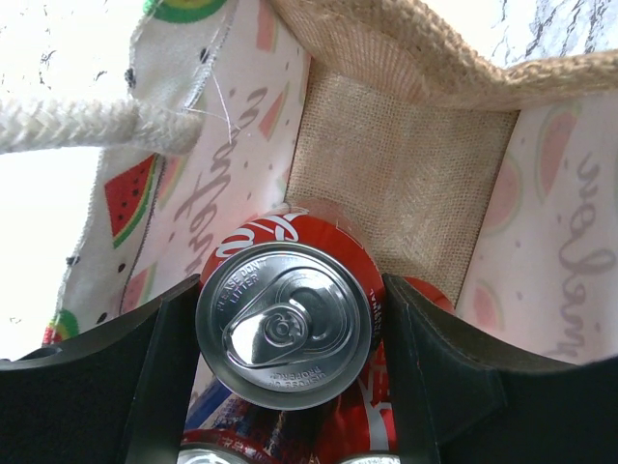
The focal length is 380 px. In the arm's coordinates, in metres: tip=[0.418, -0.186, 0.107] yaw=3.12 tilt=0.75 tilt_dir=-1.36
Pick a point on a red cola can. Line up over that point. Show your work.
Red cola can: pixel (288, 316)
Spot straight below the gripper: (294, 284)
Gap right in the image ≈ 0.007 m
Gap up in the image ≈ 0.001 m
Image right, in the arm's axes = (cos(yaw), sin(yaw)) = (cos(3.12), sin(3.12)) = (-1.000, 0.022)
Image up, in the arm's axes = (-sin(yaw), cos(yaw)) = (-0.022, -1.000)
Move = gap right × image right + gap up × image up = 0.007 × (-1.000, 0.022) + 0.001 × (-0.022, -1.000) = (-0.007, -0.001) m
New position = tip + move = (0.418, -0.186) + (-0.007, -0.001) = (0.411, -0.187) m
Length of the move = √((-0.007)² + (-0.001)²) = 0.007 m
Lined up before moving (within 0.02 m)? 0.007 < 0.02, so yes
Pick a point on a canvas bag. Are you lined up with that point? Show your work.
Canvas bag: pixel (408, 135)
Spot straight below the gripper: (294, 284)
Gap right in the image ≈ 0.045 m
Gap up in the image ≈ 0.064 m
Image right, in the arm's axes = (cos(yaw), sin(yaw)) = (cos(3.12), sin(3.12)) = (-1.000, 0.022)
Image up, in the arm's axes = (-sin(yaw), cos(yaw)) = (-0.022, -1.000)
Move = gap right × image right + gap up × image up = 0.045 × (-1.000, 0.022) + 0.064 × (-0.022, -1.000) = (-0.046, -0.063) m
New position = tip + move = (0.418, -0.186) + (-0.046, -0.063) = (0.372, -0.249) m
Length of the move = √((-0.046)² + (-0.063)²) = 0.078 m
Lined up (within 0.02 m)? 0.078 ≥ 0.02, so no
